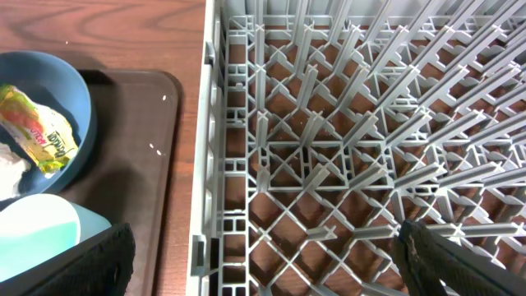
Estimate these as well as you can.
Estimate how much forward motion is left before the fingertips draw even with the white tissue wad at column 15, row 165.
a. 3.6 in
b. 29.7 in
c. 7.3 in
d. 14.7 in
c

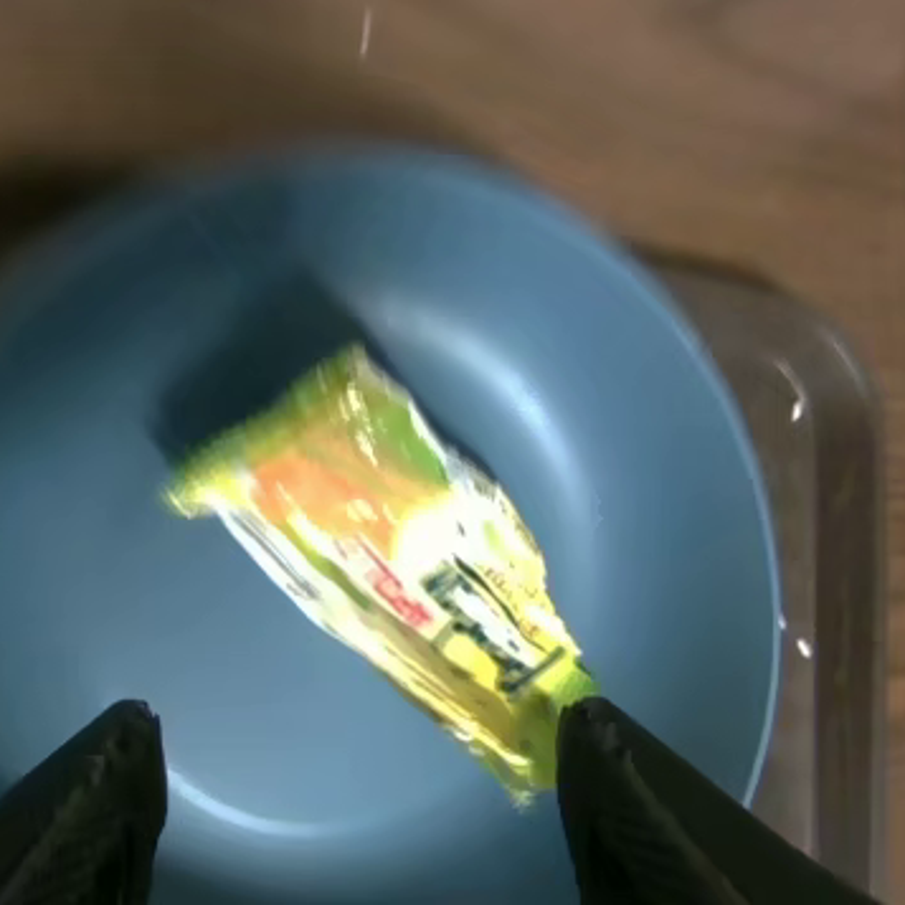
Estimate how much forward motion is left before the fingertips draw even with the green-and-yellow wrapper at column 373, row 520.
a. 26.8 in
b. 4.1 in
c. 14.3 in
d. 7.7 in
b

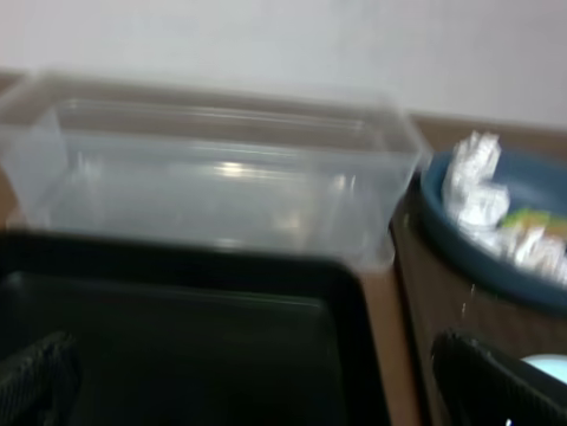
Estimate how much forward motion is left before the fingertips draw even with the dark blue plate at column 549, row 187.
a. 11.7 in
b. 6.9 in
a

